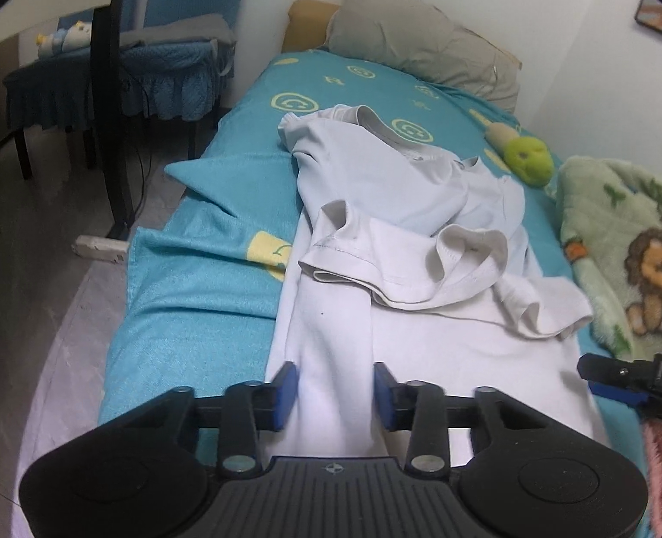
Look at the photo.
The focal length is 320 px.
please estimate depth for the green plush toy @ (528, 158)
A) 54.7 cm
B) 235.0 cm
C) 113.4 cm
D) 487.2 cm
A
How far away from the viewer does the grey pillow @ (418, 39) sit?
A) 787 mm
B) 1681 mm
A
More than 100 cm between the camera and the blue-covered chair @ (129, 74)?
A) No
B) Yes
A
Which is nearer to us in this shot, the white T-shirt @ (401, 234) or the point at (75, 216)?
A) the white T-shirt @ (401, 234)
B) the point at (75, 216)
A
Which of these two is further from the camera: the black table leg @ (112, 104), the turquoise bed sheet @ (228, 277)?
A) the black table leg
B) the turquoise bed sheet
A
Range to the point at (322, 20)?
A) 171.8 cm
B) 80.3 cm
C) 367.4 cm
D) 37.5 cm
B
